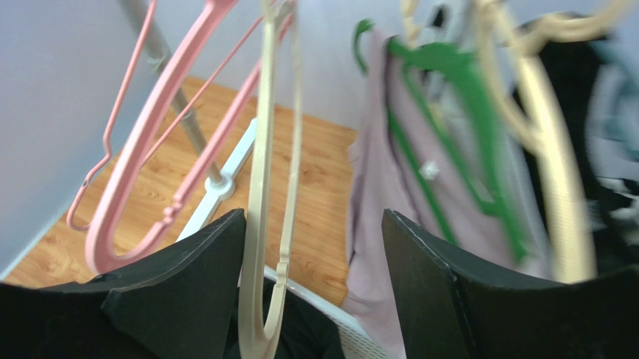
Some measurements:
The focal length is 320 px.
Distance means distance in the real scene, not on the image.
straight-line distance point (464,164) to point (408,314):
15.7 cm.
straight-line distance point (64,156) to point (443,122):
76.6 cm.
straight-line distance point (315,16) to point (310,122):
26.8 cm.
